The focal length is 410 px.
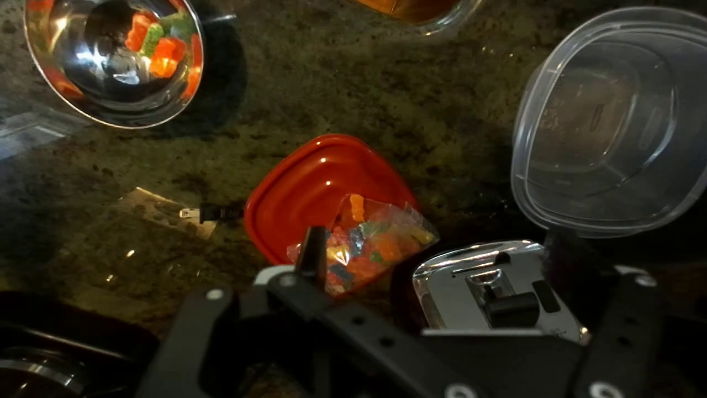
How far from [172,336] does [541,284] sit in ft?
1.062

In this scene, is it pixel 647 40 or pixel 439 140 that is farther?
pixel 439 140

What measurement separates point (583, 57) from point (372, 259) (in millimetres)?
262

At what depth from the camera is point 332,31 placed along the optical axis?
0.345m

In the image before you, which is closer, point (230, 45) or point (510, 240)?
point (230, 45)

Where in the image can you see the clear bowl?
[597, 122]

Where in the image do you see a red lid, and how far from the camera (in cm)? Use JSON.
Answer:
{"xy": [292, 199], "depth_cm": 39.6}

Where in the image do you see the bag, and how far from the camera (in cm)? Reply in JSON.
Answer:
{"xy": [368, 242], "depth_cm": 39.2}

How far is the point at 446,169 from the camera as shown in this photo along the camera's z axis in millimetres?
400

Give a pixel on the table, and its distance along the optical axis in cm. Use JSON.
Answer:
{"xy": [442, 150], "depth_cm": 39.2}

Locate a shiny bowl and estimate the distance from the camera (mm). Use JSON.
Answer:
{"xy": [83, 83], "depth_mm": 304}

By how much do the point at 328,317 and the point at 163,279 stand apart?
40.9cm

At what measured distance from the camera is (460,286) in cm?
36.6

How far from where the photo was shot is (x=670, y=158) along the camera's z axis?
0.343 m

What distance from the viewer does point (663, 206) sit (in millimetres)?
333

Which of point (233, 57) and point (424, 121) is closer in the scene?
point (233, 57)

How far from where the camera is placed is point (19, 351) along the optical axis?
0.413 m

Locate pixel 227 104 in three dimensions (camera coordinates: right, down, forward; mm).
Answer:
(-117, -87, 367)

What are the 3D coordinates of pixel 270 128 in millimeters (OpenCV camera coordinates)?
(-80, -67, 377)

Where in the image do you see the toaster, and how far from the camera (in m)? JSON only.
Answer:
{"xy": [458, 298], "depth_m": 0.355}

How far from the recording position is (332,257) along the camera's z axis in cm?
39.7

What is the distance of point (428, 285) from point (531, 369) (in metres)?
0.296

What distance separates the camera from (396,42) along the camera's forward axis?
1.151ft
